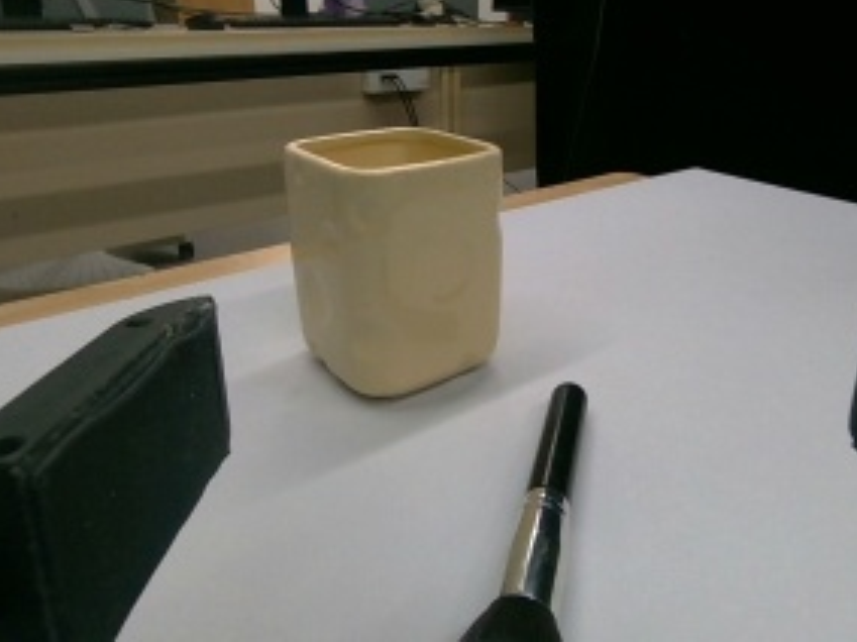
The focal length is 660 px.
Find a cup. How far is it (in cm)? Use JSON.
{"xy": [392, 189], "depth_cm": 26.6}
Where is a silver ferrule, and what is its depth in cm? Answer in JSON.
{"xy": [534, 573], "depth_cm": 19.5}
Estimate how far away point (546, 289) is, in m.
0.436
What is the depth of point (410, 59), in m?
1.316
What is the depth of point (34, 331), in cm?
37.8
